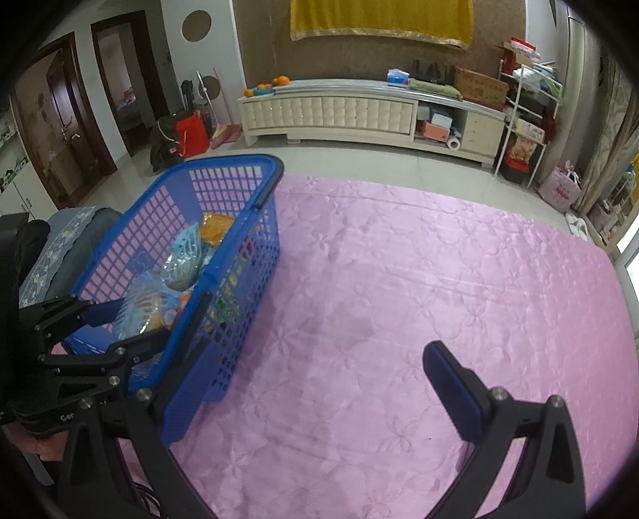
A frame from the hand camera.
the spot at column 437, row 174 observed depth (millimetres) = 1157
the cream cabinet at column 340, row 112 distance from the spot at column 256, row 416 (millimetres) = 1478
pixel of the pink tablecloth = column 419, row 280
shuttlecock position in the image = Shuttlecock not visible
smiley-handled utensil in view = Nope
